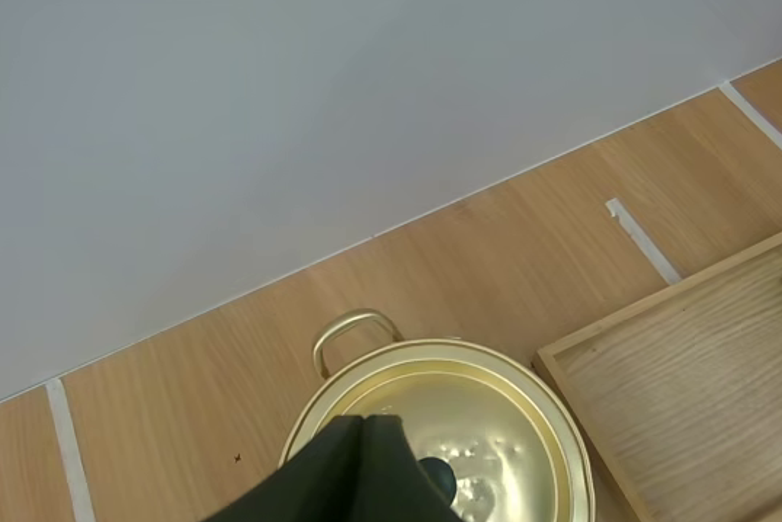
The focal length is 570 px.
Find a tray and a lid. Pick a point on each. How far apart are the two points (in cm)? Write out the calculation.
Tray: at (727, 409), depth: about 37.5 cm
Lid: at (476, 412), depth: about 32.0 cm
Offset in the image plane: about 17.4 cm
Depth offset = 37.5 - 32.0 = 5.5 cm
Distance = sqrt(offset in the image plane^2 + depth offset^2) = sqrt(17.4^2 + 5.5^2) = 18.2 cm
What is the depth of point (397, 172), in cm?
39.7
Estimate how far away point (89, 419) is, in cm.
40.1
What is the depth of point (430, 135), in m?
0.379
